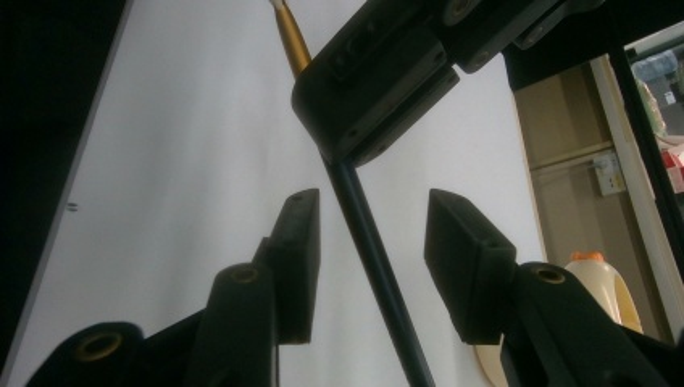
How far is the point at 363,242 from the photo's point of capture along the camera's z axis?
0.091 meters

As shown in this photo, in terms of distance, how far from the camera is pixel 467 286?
0.249ft

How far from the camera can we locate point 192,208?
5.60 inches

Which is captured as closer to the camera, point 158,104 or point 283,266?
point 283,266

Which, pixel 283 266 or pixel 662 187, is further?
pixel 662 187

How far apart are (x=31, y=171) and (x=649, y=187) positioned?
1630mm

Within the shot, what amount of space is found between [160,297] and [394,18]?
11.8cm

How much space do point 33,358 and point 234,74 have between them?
0.134m

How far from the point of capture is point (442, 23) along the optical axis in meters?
0.081

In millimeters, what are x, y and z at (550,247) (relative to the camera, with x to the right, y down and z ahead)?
(842, 216, 1402)

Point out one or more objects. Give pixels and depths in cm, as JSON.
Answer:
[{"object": "brush handle", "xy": [379, 273], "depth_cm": 9.0}, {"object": "gold ferrule", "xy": [292, 41], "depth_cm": 10.4}, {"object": "cream cup", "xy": [602, 282], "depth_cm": 23.2}]

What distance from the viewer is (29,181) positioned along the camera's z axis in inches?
4.25

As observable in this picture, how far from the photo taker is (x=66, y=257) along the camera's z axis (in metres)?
0.110

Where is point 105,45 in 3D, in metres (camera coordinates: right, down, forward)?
(-0.091, -0.057, 0.134)

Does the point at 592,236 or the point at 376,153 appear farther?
the point at 592,236

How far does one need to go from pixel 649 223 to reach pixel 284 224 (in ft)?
4.992

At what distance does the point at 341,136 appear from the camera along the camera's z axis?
0.084 meters

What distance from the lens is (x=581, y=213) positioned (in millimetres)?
1359
